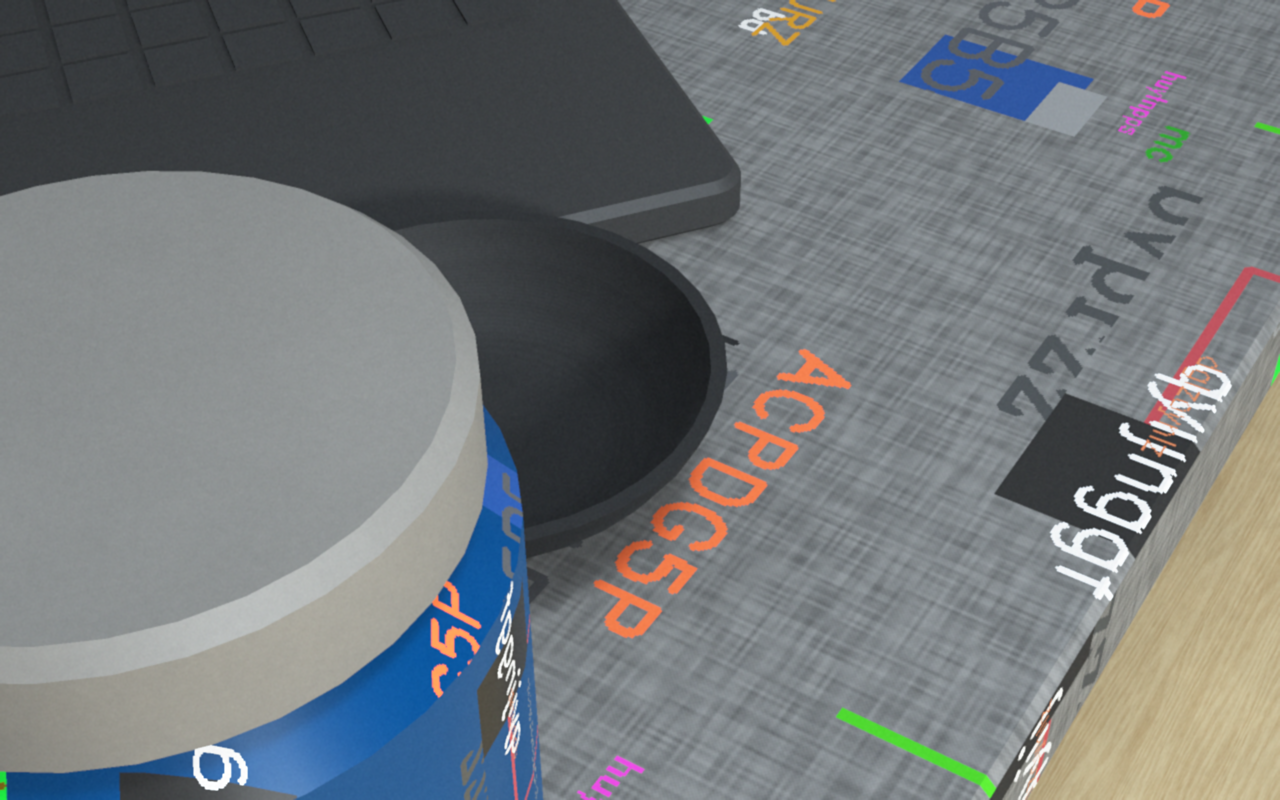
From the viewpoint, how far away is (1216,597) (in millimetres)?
1167

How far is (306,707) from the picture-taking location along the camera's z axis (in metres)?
0.161

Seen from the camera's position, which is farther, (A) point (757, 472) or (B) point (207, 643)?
(A) point (757, 472)

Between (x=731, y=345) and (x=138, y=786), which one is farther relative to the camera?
(x=731, y=345)

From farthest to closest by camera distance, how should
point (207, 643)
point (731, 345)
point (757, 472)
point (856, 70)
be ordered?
1. point (856, 70)
2. point (731, 345)
3. point (757, 472)
4. point (207, 643)

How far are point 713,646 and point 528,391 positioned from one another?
7.2 centimetres

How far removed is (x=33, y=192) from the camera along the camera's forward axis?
191mm

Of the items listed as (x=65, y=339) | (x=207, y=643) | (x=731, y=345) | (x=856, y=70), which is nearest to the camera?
(x=207, y=643)

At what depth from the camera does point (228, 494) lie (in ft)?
0.520

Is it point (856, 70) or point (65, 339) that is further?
point (856, 70)

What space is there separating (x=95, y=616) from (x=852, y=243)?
0.942 ft

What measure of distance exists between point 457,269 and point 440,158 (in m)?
0.044

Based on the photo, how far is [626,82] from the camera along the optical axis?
0.444 metres

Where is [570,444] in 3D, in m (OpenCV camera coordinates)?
(-0.013, 0.008, 0.363)

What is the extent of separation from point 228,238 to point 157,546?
0.137ft

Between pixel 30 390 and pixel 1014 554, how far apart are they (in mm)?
217

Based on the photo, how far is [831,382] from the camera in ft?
1.253

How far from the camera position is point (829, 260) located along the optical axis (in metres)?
0.412

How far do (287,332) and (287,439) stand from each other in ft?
0.048

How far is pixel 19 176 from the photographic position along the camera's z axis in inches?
16.45

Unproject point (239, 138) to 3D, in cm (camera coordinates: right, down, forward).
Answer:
(-9.0, -5.9, 42.8)

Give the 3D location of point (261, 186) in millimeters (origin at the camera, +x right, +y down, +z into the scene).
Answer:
(-38, -22, 192)

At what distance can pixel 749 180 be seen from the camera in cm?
43.5
